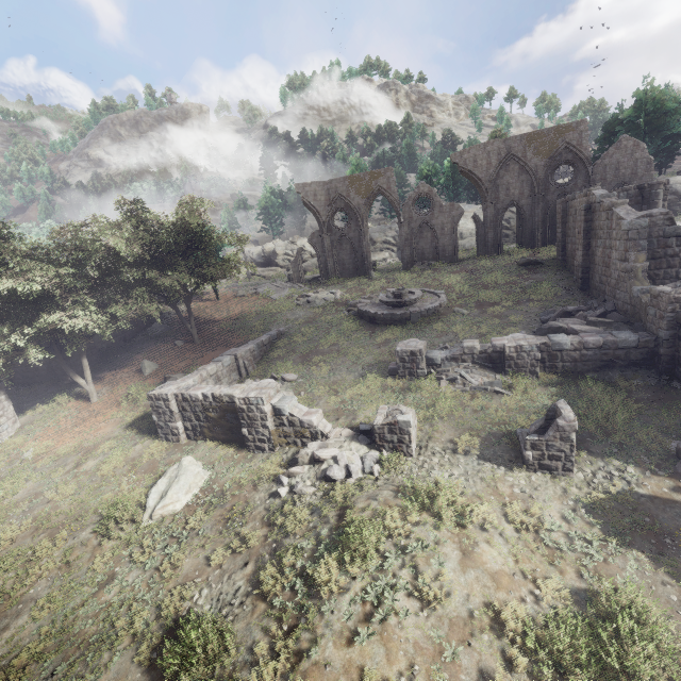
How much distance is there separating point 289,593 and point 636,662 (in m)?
6.68

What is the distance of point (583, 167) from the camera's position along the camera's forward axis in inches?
1118

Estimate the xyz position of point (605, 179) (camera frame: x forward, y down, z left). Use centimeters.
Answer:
(2808, -1329, -2189)

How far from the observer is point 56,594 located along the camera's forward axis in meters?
9.53

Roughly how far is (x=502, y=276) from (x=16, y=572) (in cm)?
2950

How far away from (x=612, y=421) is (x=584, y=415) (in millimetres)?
996

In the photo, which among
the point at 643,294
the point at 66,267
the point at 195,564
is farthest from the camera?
the point at 66,267

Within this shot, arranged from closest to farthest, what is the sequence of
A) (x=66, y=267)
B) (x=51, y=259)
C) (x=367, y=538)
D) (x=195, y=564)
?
(x=367, y=538) < (x=195, y=564) < (x=66, y=267) < (x=51, y=259)

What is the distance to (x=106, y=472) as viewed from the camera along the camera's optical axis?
13742mm

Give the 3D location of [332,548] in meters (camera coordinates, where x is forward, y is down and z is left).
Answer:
(8.45, 5.16, 0.20)

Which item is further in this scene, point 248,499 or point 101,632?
point 248,499

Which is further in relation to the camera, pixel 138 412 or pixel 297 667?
pixel 138 412

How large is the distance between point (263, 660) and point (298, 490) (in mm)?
4449

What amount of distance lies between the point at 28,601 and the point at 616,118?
226ft

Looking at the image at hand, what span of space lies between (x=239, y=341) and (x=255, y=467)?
13.1m

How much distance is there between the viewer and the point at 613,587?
7.52m

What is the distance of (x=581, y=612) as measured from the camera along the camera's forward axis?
7195 mm

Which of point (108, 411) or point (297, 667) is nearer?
point (297, 667)

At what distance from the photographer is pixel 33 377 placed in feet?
75.0

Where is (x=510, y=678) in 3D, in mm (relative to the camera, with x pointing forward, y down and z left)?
(6129, 6081, -3055)

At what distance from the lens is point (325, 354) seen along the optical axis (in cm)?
2025

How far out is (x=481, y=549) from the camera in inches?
324

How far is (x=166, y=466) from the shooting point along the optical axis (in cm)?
1388
